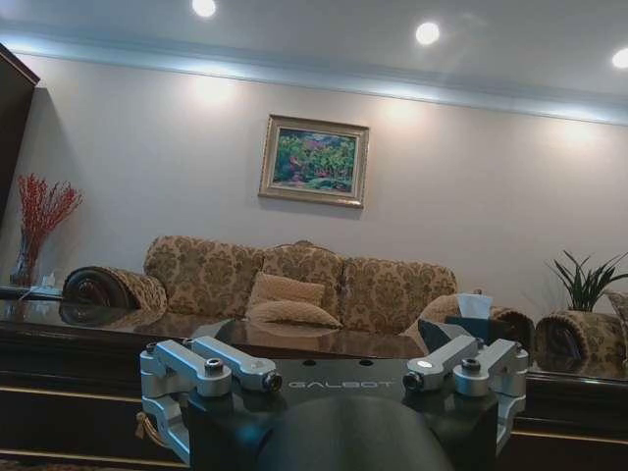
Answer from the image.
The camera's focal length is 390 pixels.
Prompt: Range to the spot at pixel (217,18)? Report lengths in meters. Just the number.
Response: 2.760

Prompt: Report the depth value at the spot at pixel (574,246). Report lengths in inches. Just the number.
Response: 118.3

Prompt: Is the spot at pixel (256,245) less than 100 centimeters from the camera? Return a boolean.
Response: false

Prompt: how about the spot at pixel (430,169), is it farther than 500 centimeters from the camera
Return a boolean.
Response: false

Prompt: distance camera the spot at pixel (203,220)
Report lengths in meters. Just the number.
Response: 2.862

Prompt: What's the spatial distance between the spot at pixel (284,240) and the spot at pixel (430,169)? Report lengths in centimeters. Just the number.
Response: 128.5

